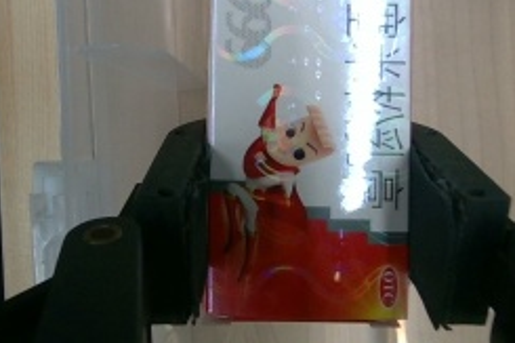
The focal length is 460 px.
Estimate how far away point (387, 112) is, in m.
0.090
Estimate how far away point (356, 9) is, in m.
0.091
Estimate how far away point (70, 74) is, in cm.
21.3
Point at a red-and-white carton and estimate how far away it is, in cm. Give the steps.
Pixel: (310, 85)
Endpoints: (209, 99), (408, 99)
Span in pixels = 408 - 209 = 199 px
Actual span ~ 4.0 cm
Depth = focal length * actual span / span in pixels = 460 * 4.0 / 199 = 9.2 cm
